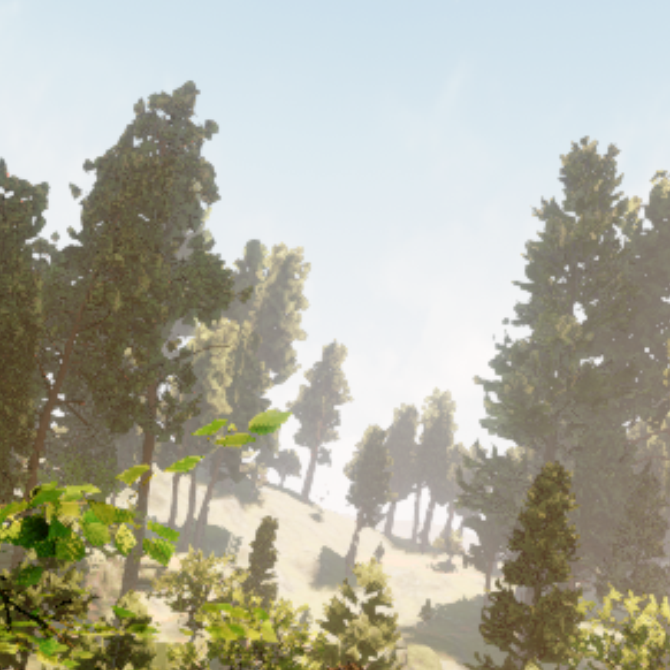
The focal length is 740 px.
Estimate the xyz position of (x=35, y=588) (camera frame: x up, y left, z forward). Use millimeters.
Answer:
(-11474, 13684, 30541)

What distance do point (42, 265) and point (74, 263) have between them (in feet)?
17.8

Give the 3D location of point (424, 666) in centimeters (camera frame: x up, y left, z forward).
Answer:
(-3565, -942, 7759)

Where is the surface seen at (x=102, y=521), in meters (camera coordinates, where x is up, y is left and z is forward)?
(-0.99, 1.25, 3.70)

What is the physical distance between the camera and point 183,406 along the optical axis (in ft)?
224

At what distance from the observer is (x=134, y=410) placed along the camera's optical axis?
58048 millimetres

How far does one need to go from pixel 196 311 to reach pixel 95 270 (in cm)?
1229

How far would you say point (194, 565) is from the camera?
2161 inches

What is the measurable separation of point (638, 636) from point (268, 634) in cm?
4458

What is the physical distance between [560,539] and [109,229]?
141 ft

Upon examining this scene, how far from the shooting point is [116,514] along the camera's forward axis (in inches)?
145

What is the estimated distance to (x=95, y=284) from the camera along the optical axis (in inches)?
2268

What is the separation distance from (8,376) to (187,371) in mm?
17667

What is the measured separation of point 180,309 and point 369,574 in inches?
1145

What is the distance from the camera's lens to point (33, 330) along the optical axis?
53.8 m

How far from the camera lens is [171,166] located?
213ft

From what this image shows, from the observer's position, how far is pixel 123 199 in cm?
6132

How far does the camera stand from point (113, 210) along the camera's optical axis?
61.5 m
